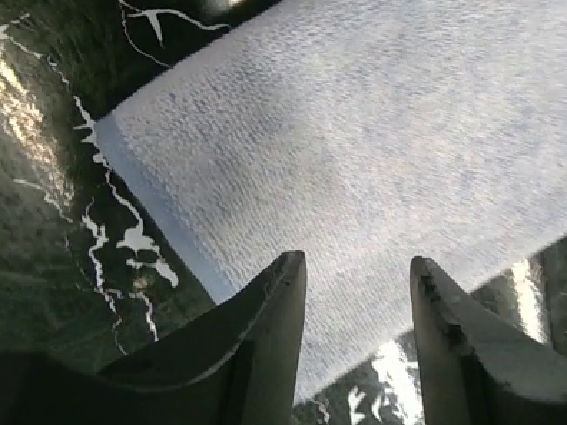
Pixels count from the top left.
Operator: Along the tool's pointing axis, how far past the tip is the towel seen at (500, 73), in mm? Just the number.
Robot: 66
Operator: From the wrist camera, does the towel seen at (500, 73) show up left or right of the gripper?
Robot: right
